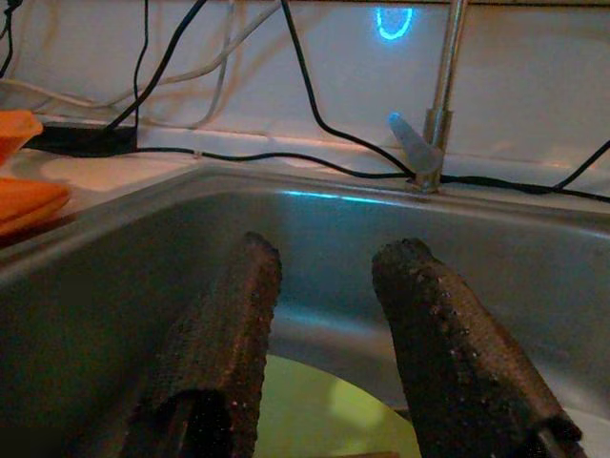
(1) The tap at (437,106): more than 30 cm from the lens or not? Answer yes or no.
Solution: Yes.
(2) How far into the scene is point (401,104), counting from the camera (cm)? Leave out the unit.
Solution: 45.6
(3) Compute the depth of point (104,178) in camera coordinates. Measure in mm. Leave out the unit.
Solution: 416
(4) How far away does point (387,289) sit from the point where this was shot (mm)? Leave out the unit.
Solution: 94
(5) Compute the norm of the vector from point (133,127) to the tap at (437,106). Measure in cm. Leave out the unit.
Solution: 41.0
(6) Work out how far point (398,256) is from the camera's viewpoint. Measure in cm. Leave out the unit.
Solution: 9.2
